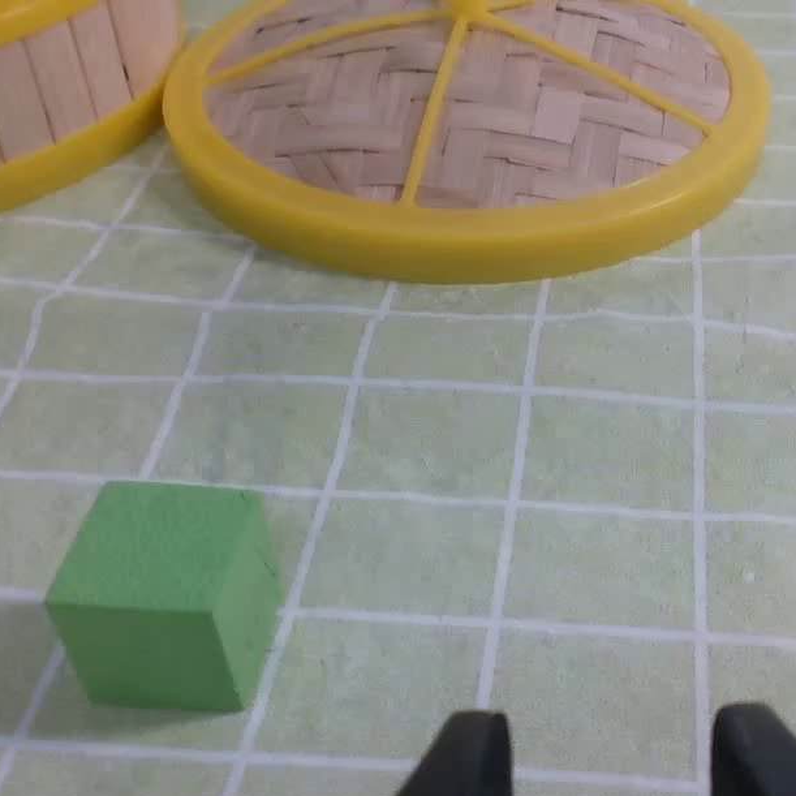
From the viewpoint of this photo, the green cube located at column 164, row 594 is 9.2 inches away.
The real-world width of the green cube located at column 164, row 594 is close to 2.0 inches.
